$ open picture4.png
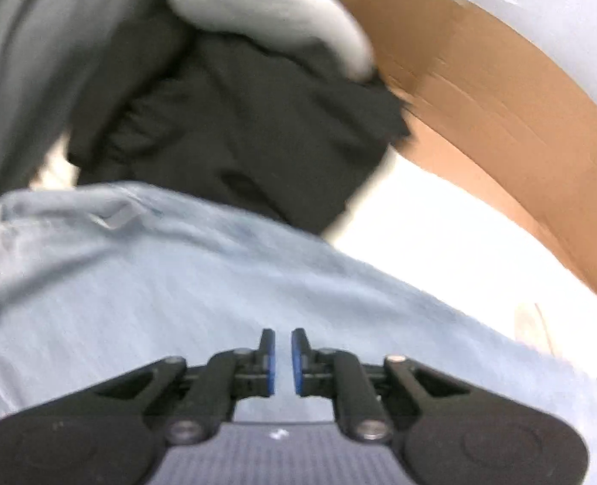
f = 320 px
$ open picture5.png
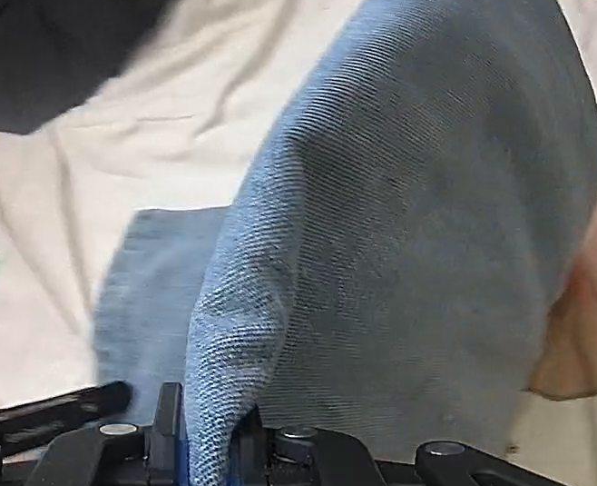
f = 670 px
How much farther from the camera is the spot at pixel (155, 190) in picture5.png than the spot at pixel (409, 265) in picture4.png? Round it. 25 centimetres
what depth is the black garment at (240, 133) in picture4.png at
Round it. around 21 centimetres
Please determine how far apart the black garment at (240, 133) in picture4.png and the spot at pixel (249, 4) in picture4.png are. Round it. around 11 centimetres
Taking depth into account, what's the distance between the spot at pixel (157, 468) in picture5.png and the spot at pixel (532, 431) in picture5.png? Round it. around 34 centimetres
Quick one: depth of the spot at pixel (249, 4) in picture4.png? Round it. around 19 centimetres
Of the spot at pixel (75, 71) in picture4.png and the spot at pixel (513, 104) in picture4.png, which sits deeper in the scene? the spot at pixel (513, 104) in picture4.png
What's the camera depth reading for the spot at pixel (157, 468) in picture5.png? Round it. around 9 centimetres
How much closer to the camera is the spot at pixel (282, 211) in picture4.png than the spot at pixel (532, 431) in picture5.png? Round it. 16 centimetres
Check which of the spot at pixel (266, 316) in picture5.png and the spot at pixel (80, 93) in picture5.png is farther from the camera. the spot at pixel (80, 93) in picture5.png
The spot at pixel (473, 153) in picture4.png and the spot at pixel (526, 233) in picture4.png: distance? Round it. around 17 centimetres
